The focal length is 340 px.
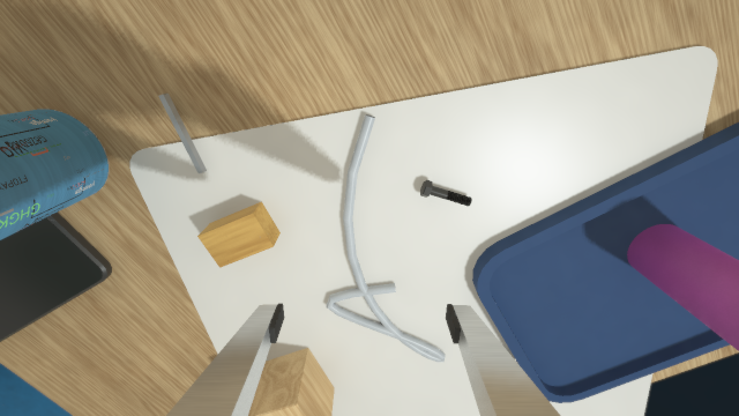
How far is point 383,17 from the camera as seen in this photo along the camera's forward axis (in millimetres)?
177

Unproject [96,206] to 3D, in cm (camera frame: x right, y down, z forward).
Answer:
(-17.4, -0.1, 21.9)

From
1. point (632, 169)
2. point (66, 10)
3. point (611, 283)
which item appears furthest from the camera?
point (611, 283)

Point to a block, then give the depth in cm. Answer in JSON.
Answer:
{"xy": [240, 235], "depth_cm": 20.4}

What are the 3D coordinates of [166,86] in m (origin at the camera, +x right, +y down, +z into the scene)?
(-0.112, -0.068, 0.190)

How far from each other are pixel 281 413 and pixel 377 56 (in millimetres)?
227

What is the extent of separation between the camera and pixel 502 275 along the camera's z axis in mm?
234

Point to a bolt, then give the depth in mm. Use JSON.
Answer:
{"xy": [443, 193], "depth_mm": 205}

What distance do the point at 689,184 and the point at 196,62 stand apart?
296 mm

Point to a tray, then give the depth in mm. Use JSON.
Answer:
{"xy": [595, 284], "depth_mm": 238}

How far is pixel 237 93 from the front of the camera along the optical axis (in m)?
0.191

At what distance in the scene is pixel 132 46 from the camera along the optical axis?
0.182 metres

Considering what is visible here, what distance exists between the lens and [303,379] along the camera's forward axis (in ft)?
0.782

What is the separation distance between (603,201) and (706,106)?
0.243 ft

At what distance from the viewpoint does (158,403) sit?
0.292m

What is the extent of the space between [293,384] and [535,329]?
17.8 centimetres

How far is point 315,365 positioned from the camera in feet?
0.865

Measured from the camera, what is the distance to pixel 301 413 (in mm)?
223

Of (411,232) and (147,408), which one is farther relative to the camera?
(147,408)

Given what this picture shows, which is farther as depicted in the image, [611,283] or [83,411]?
[83,411]

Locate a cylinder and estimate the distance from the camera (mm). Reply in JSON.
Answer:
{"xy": [691, 275], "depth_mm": 184}

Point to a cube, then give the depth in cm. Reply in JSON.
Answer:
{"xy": [293, 387], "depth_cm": 23.3}
